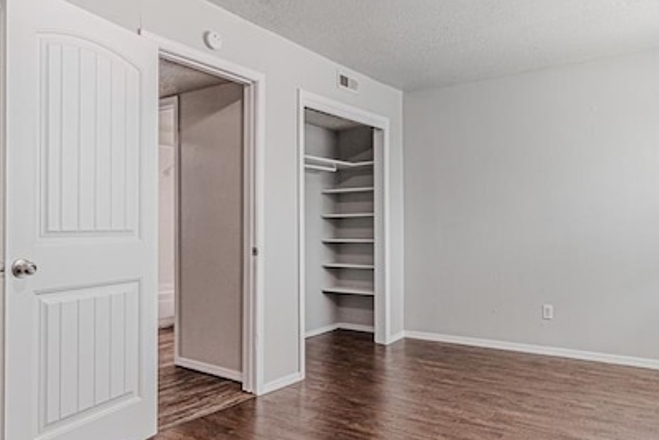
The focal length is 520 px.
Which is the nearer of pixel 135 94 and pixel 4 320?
pixel 4 320

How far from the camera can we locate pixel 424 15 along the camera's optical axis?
339 centimetres

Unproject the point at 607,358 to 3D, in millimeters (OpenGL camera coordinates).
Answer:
(2291, -1140, -4018)

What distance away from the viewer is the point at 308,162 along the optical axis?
534 cm

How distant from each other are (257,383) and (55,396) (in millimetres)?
1425

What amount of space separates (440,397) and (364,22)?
2555 millimetres

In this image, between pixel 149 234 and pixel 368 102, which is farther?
pixel 368 102

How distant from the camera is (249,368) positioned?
3.53m

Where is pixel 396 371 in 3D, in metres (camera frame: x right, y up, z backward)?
(0.53, -1.20, -3.97)

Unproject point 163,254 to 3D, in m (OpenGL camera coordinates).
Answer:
(-2.08, -0.45, -6.74)

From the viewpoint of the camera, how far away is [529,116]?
450 centimetres

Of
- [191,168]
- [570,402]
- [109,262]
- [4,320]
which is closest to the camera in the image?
[4,320]

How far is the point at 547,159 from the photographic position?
4399 millimetres

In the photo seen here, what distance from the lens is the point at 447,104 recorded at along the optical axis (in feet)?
16.4

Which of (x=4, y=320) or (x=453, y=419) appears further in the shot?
(x=453, y=419)

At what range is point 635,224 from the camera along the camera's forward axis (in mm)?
3940

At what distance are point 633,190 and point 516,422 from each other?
227 cm

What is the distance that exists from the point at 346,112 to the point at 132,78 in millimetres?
2111

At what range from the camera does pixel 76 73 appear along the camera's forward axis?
2.43m

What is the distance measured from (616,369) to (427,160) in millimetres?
2542

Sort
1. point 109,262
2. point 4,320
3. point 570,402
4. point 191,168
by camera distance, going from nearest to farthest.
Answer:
point 4,320, point 109,262, point 570,402, point 191,168

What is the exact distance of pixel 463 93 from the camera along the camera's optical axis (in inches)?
193

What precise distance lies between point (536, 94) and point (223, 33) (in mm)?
2719
